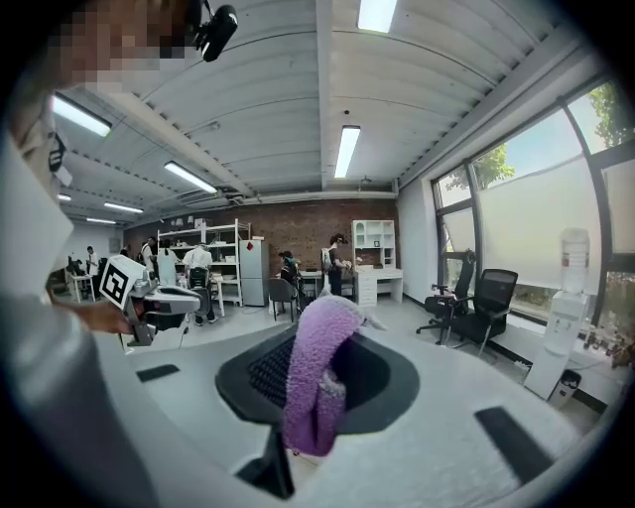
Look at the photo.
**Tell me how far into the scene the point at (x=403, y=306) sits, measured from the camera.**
284 cm

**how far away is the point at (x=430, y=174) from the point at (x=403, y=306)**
272 cm

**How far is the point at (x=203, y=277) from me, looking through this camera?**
212 cm

